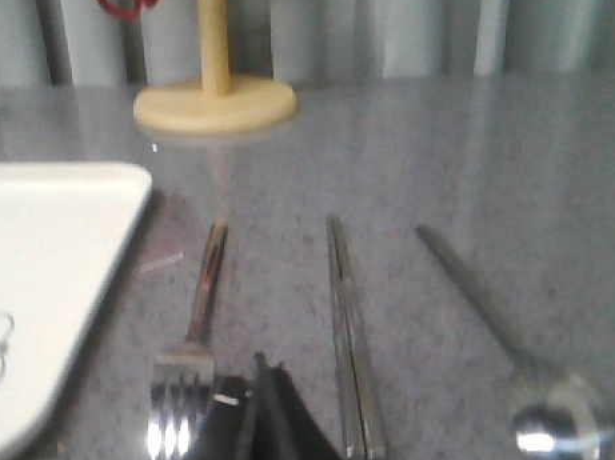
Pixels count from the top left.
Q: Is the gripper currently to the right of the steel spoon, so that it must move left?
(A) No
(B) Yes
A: (A) No
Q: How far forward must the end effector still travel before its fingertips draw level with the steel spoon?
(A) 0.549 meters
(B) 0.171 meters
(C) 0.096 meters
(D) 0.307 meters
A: (C) 0.096 meters
